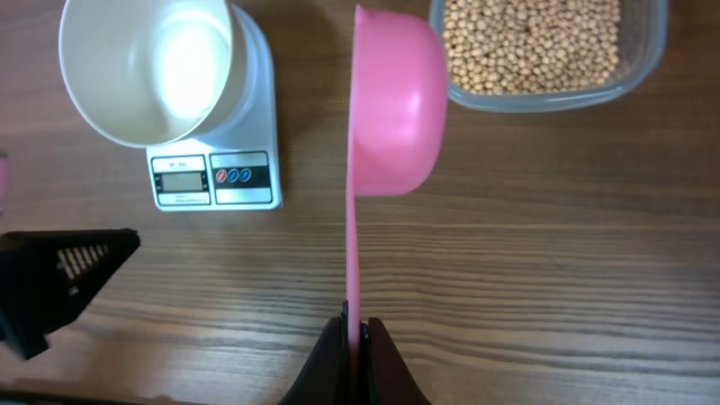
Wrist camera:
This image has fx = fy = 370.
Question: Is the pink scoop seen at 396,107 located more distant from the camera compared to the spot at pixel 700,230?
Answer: No.

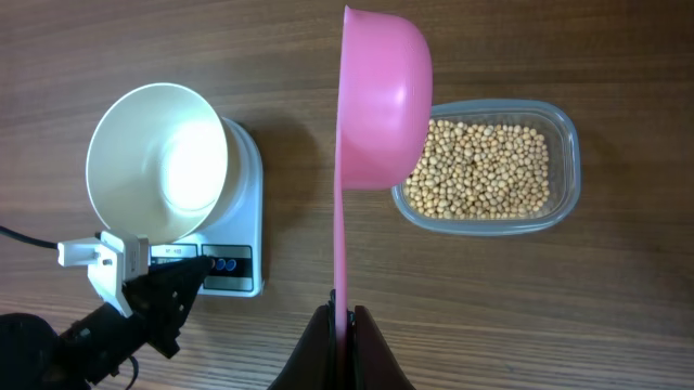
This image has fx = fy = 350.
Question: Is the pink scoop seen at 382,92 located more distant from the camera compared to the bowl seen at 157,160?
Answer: No.

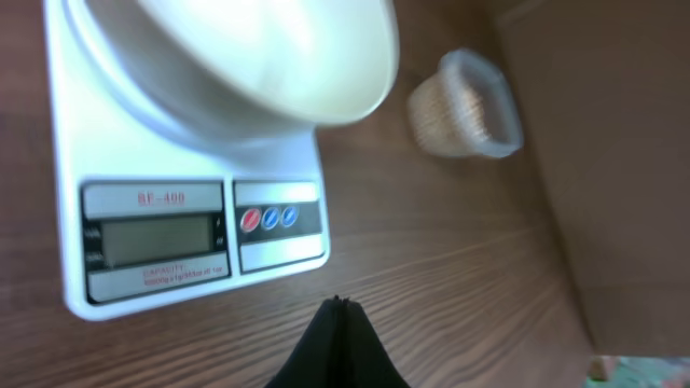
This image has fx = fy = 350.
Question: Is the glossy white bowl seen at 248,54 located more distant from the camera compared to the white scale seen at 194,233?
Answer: Yes.

